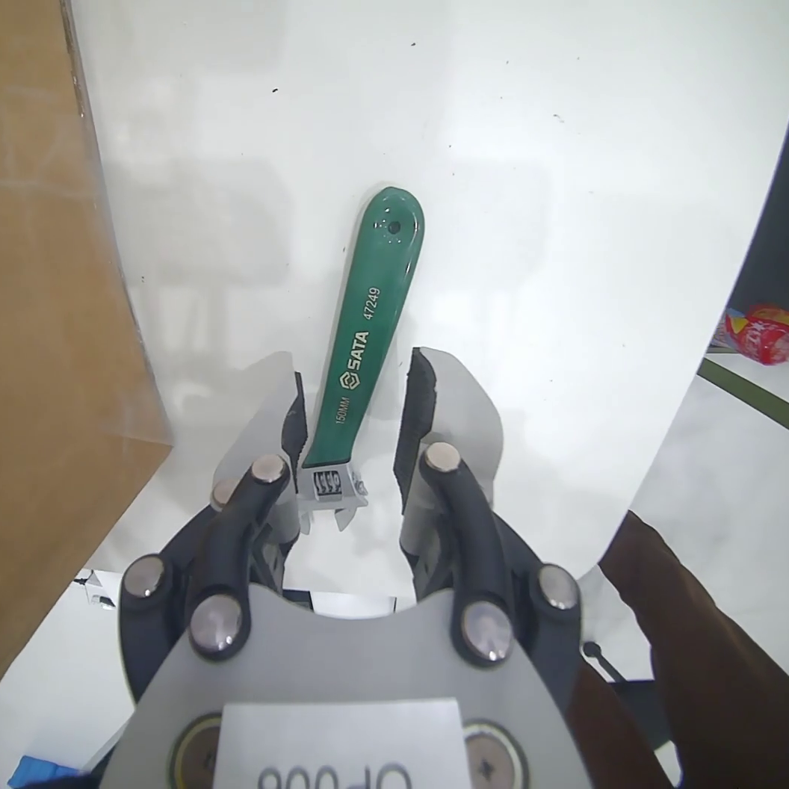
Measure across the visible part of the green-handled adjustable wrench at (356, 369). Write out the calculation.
Actual size ≈ 12.3 cm
Edges: (327, 508), (396, 188)
Size in pixels = √((396 - 327)² + (508 - 188)²) = 327 px
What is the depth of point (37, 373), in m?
0.096
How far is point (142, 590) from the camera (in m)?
0.063
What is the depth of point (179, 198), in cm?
12.0
